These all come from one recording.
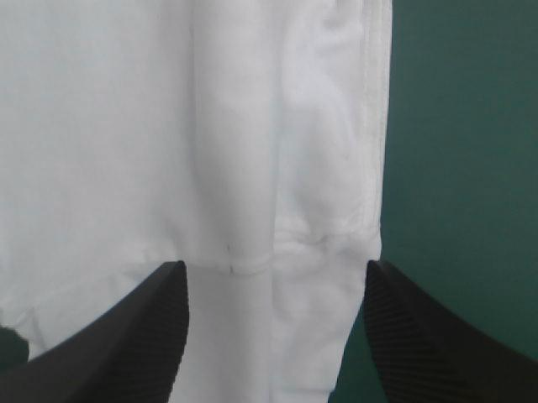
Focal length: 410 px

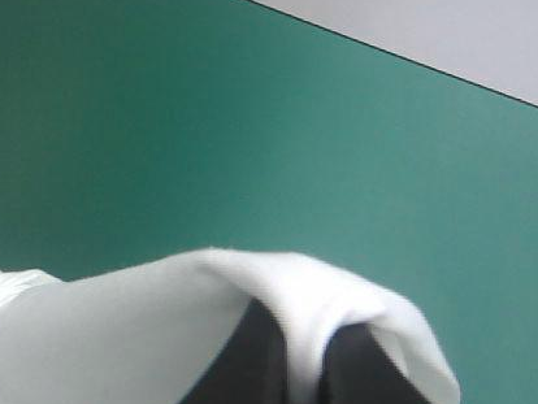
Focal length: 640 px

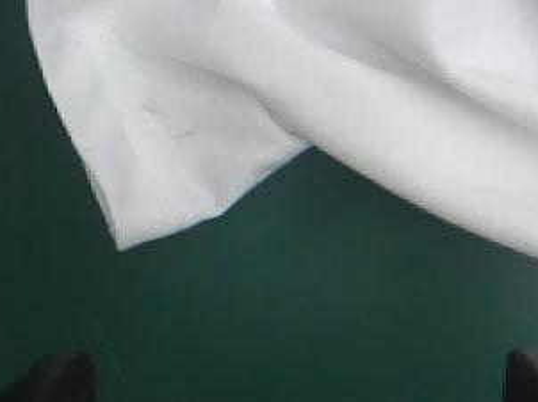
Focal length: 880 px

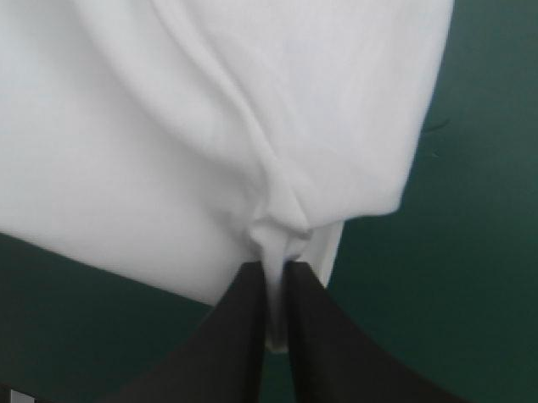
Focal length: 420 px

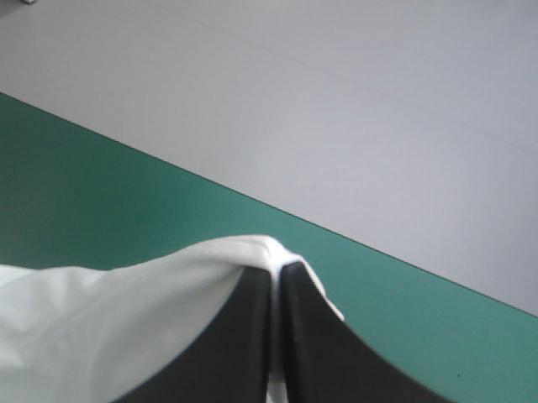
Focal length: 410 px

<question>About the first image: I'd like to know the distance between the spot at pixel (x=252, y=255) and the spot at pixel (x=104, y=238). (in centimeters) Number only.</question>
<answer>7.2</answer>
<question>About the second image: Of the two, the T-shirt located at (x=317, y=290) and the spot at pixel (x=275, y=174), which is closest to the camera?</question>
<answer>T-shirt located at (x=317, y=290)</answer>
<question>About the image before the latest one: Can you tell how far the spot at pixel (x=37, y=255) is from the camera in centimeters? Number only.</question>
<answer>20.8</answer>
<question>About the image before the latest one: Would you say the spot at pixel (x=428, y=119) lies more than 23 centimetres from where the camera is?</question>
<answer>No.</answer>
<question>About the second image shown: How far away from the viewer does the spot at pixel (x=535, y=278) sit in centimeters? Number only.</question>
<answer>36.0</answer>
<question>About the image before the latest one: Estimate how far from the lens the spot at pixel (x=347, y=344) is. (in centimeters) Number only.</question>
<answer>7.9</answer>
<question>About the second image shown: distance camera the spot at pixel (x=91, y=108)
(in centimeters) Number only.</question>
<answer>39.8</answer>
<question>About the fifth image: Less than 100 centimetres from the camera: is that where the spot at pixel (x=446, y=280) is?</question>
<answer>Yes.</answer>
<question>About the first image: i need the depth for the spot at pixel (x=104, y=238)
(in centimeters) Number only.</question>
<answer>19.6</answer>
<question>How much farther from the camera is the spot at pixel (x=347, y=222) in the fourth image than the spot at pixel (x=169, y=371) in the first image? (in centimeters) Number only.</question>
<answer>6.8</answer>
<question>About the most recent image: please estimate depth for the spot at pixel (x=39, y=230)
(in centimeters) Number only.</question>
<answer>45.8</answer>
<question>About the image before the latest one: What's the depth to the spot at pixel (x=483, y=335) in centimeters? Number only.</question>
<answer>18.1</answer>
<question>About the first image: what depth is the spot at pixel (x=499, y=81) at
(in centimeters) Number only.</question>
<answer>17.7</answer>
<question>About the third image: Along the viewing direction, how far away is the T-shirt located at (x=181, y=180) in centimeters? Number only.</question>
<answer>23.0</answer>
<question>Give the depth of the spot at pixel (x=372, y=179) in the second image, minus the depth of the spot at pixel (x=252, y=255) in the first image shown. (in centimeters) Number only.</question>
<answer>20.2</answer>
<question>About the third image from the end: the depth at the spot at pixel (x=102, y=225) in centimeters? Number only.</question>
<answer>24.1</answer>
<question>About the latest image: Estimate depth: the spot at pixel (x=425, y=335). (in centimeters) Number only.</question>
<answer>48.2</answer>
